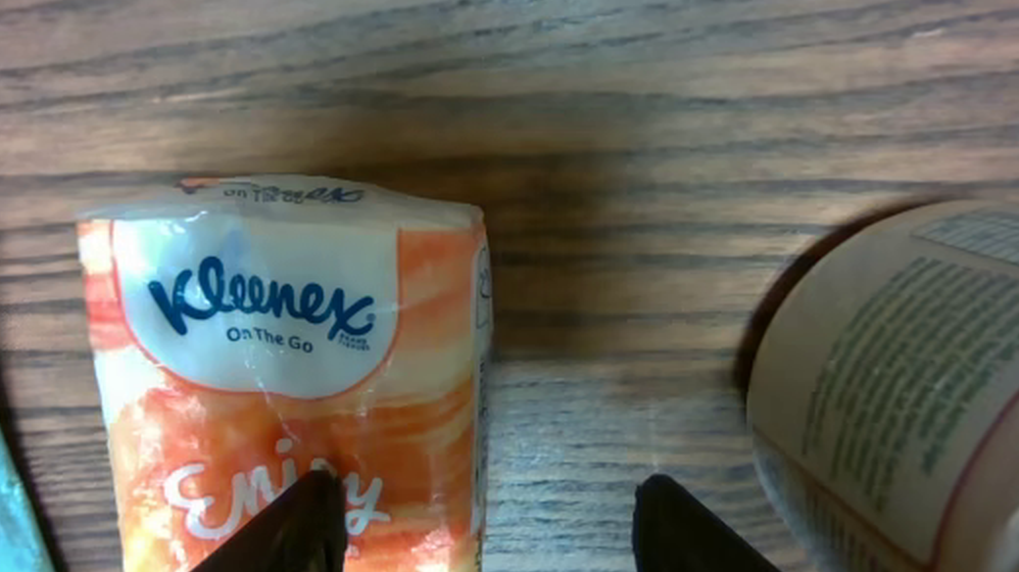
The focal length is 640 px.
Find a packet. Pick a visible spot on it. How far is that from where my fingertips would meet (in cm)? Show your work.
Where the fingertips would meet: at (494, 505), depth ≈ 9.5 cm
Packet: at (291, 292), depth ≈ 8.3 cm
Ahead = object depth − fingertip depth = 8.3 − 9.5 = -1.2 cm
Right of the fingertips ≈ -2.6 cm
Down from the fingertips ≈ -3.2 cm
Distance = √(ahead² + right² + down²) = √((-1.2)² + (-2.6)² + (-3.2)²) = 4.3 cm
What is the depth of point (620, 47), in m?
0.10
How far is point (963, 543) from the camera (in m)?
0.06
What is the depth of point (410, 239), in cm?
8.1
